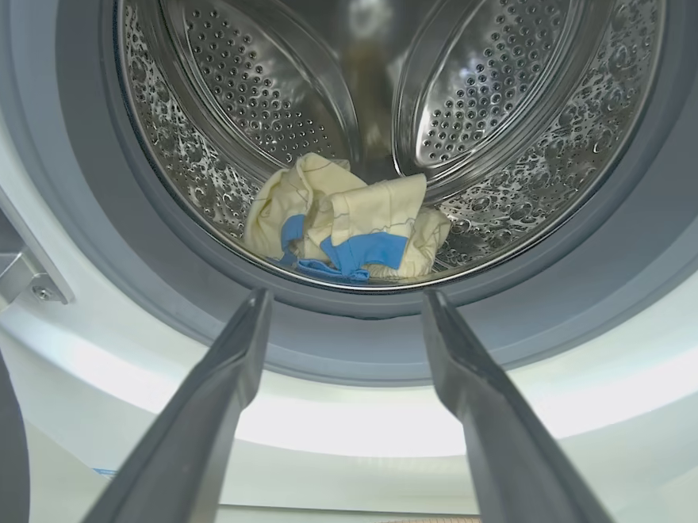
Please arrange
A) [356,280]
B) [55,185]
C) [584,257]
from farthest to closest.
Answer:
[356,280] → [584,257] → [55,185]

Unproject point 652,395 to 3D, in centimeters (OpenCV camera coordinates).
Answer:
(20.3, 9.0, 26.0)

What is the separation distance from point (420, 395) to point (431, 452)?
67 mm

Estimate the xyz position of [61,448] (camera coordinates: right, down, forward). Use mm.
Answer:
(-244, 159, 329)

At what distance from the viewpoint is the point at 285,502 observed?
0.448 meters

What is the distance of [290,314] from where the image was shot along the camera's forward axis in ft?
0.937

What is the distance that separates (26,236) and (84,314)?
61 millimetres

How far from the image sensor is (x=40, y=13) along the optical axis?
12.8 centimetres

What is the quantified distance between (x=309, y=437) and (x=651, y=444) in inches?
10.95

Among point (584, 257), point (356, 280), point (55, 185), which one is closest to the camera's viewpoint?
point (55, 185)

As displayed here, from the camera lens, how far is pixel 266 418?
1.041ft

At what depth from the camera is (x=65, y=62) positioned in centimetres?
14.6

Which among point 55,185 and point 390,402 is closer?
point 55,185

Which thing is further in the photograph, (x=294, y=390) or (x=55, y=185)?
(x=294, y=390)

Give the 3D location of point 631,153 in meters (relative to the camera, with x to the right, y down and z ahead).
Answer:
(0.156, -0.060, 0.209)

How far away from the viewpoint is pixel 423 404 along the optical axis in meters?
0.306

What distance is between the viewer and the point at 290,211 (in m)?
0.374

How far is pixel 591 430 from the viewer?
28.9cm

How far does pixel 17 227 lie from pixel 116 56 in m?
0.098

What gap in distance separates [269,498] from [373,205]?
34.4 cm

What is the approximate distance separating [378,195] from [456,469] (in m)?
0.252

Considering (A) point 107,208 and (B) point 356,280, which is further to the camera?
(B) point 356,280

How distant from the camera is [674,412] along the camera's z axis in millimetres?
269
